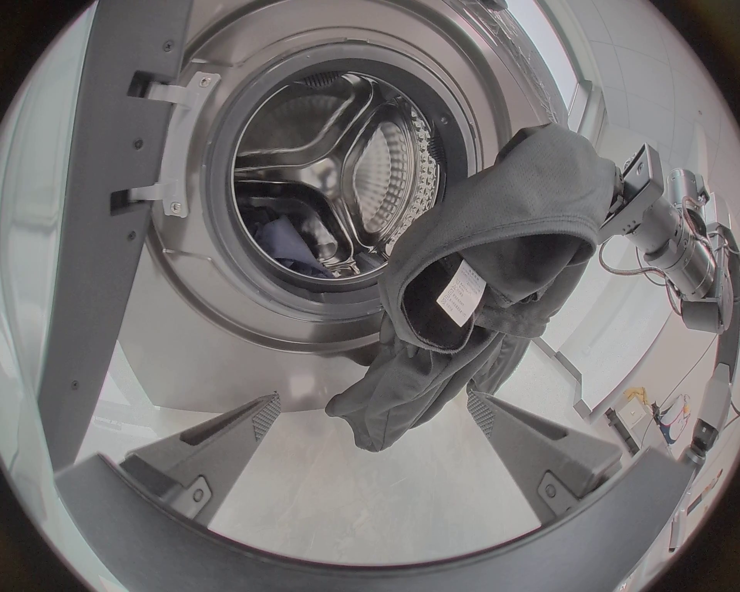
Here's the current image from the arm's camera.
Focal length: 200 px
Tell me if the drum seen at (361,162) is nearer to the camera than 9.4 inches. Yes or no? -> No
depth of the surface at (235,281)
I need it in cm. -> About 19.6 centimeters
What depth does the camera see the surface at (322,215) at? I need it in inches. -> About 18.3 inches
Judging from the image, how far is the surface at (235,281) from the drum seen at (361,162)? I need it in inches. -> About 15.3 inches
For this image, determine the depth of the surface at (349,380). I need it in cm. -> About 39.1 centimeters
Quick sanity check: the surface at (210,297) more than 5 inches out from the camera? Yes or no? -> Yes
